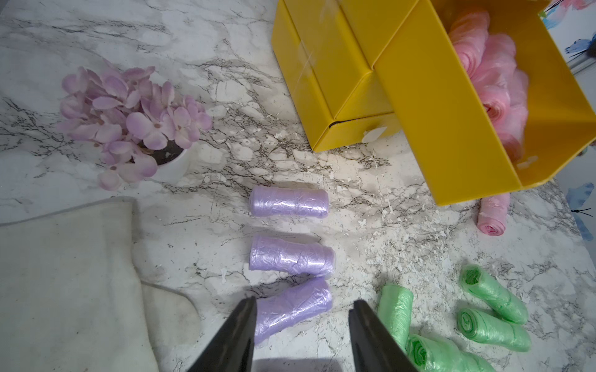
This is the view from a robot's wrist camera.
### what is distance of the spot at (x=236, y=233) to the camera
(in centimetres) No need to be exact.
Approximately 26 centimeters.

### I'd like the distance from the camera to the spot at (x=531, y=282). (in centimetres) No need to be exact.
Approximately 39 centimeters.

### Find the depth of the spot at (x=246, y=169). (in centimetres) No need to be exact.
Approximately 29 centimeters.

### Where along the depth axis is the loose pink roll at (x=491, y=213), counting from the camera (centimetres)? No need to be exact.
Approximately 37 centimeters.

### What is the direct line distance between the spot at (x=428, y=176) and the spot at (x=246, y=169) (centimetres)? No need to be exact.
Approximately 21 centimeters.

### How far away does the spot at (x=362, y=64) sit from the point where this was shot (centimetres)? No need to be exact.
Approximately 20 centimeters.

